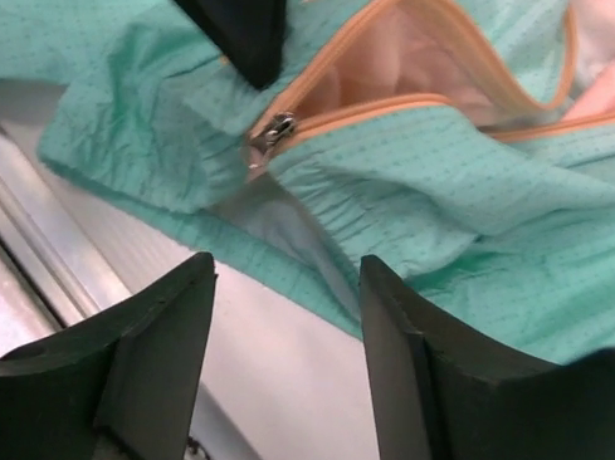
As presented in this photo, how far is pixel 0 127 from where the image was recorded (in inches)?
11.27

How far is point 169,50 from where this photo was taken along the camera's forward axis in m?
0.272

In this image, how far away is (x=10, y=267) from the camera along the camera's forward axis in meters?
0.272

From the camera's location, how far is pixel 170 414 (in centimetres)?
10.5

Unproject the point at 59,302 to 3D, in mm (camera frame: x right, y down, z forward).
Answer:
(-137, 40, 274)

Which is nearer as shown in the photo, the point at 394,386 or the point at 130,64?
the point at 394,386

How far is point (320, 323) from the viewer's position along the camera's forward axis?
29.0 cm

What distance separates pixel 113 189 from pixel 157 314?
0.639 feet

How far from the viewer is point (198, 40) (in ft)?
0.914

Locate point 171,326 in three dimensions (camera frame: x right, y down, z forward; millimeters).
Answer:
(-28, 20, 104)

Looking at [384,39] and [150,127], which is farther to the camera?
[150,127]

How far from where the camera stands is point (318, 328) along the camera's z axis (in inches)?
11.39

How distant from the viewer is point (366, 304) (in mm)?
135

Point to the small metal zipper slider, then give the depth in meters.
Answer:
(272, 131), 0.184 meters

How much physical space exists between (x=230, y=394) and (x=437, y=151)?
0.174 meters

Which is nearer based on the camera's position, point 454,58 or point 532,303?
point 454,58

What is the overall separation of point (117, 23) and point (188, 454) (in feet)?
0.790

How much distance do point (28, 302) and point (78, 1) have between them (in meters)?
0.171
